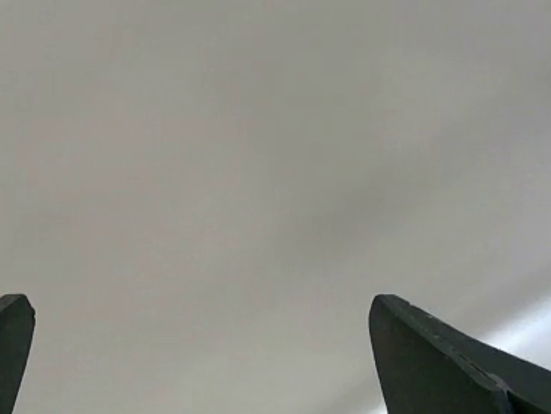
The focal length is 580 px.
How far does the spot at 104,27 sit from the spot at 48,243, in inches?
Estimated: 5.8 in.
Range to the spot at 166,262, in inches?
16.6 in, roughly.
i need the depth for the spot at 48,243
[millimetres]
Approximately 384 mm.
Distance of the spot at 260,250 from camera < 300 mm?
no
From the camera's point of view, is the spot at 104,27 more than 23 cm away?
yes
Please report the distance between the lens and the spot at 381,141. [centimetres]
43.7 cm.
